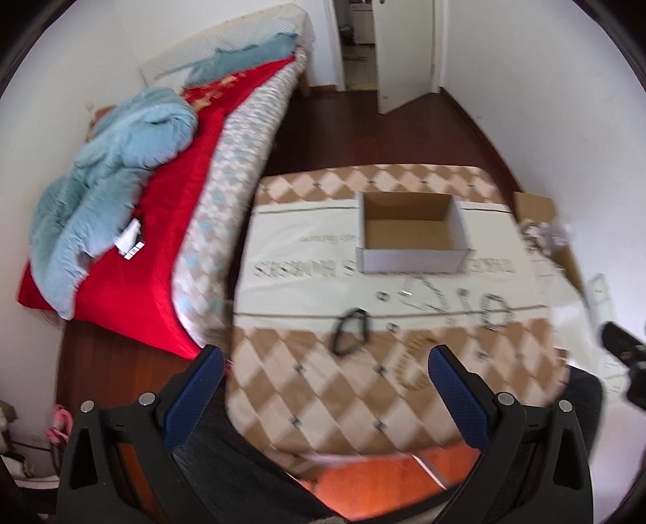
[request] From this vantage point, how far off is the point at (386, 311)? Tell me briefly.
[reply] Roughly 378 millimetres.
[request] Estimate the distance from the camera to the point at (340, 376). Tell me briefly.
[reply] Roughly 341 millimetres from the viewpoint.
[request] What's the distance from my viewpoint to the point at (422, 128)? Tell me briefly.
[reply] Roughly 1360 millimetres from the viewpoint.
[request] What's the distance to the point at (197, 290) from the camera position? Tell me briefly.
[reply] Somewhere near 442 millimetres.
